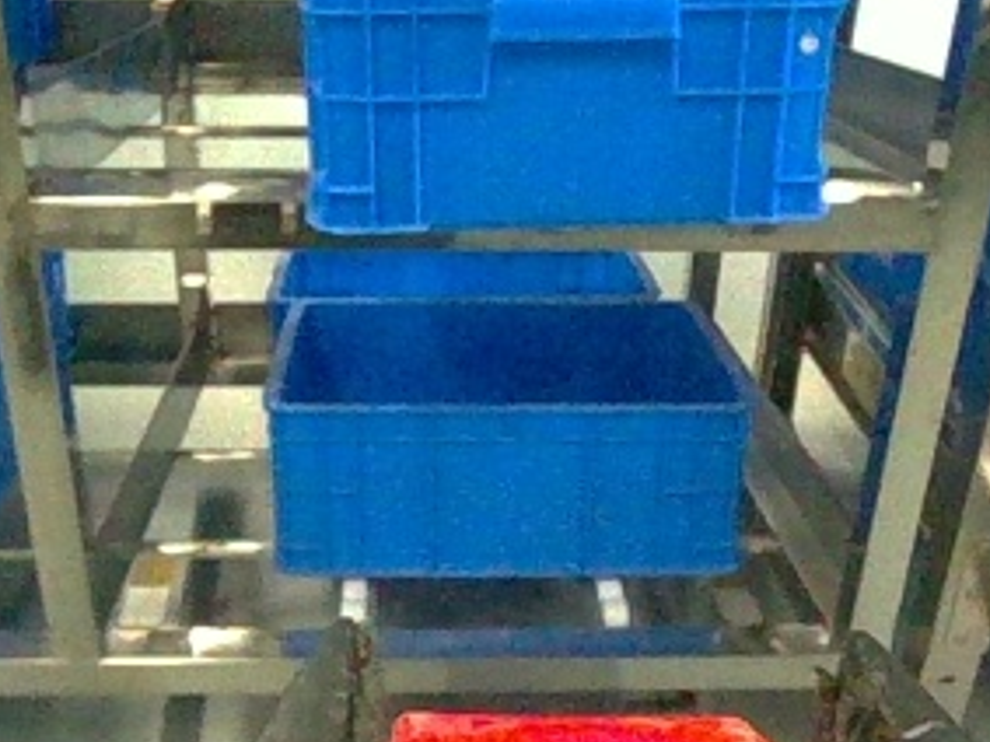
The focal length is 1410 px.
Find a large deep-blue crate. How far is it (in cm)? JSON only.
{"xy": [526, 54], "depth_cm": 80.3}
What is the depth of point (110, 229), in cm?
95.2
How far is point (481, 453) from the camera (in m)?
1.213
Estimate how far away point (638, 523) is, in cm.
125.0
